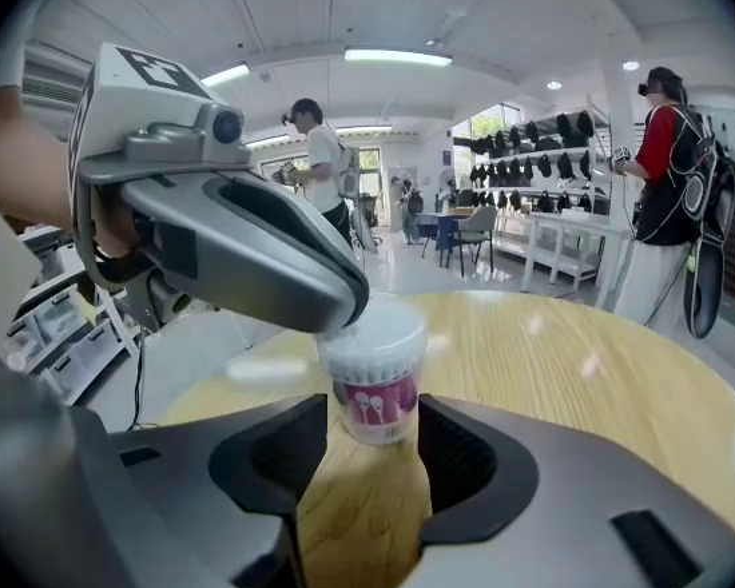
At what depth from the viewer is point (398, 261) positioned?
9.714ft

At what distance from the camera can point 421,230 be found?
2.90m

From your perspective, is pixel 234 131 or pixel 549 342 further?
pixel 549 342

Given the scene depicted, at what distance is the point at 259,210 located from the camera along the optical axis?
8.9cm

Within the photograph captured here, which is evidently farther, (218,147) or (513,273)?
(513,273)

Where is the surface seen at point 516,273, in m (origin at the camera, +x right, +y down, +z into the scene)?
(1.799, -0.255, 2.088)

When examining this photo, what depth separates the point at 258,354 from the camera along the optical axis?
0.690 feet

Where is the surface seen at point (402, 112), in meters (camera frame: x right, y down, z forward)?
(0.650, -3.550, 3.137)

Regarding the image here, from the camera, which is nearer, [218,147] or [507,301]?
[218,147]

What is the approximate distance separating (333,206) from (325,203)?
0.06m

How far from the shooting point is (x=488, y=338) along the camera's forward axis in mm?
175

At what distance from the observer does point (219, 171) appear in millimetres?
84

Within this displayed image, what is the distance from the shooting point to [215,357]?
1341 millimetres

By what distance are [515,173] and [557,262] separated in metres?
1.29

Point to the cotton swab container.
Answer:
[378,404]

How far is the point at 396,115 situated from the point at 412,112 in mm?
325

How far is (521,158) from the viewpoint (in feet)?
5.96

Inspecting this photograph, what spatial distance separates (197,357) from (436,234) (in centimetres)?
310.0
